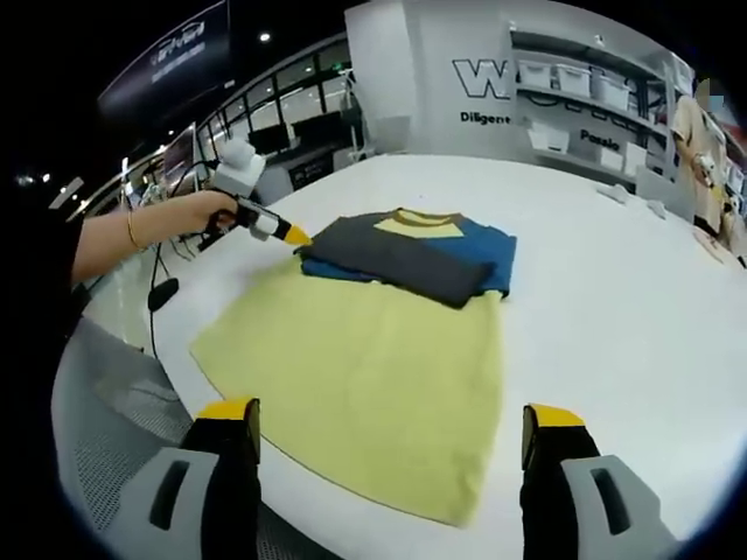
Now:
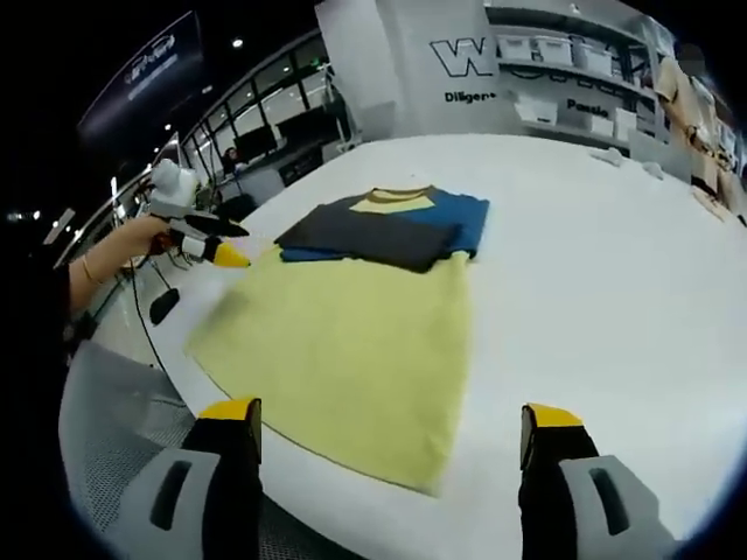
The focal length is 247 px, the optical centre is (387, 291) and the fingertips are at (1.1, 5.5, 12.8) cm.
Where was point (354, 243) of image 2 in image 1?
[384, 266]
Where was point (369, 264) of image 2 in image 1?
[399, 291]
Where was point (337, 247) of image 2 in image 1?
[365, 268]
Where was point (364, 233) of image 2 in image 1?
[394, 258]
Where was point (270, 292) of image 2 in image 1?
[287, 303]
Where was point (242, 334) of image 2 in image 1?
[249, 339]
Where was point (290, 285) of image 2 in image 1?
[310, 300]
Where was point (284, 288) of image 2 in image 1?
[303, 302]
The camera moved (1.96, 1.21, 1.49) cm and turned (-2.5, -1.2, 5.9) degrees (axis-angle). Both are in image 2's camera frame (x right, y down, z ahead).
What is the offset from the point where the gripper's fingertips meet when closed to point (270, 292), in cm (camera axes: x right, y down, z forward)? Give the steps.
Same point in image 1: (287, 303)
Lens distortion: too large to triangulate
Depth by eye ~ 31.3 cm
Right of the camera ~ -16.1 cm
Down from the camera ~ 0.1 cm
From the fingertips = (right, down, depth) - fingertips = (-16.1, 0.1, 31.3) - (1.1, 5.5, 12.8) = (-17.2, -5.4, 18.5) cm
Between the fingers? no
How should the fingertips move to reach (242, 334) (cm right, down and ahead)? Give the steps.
Same point in image 1: (249, 339)
Lens distortion: too large to triangulate
Depth by eye ~ 26.5 cm
Right of the camera ~ -18.0 cm
Down from the camera ~ 5.3 cm
From the fingertips = (right, down, depth) - fingertips = (-18.0, 5.3, 26.5) - (1.1, 5.5, 12.8) = (-19.1, -0.2, 13.7) cm
Between the fingers? no
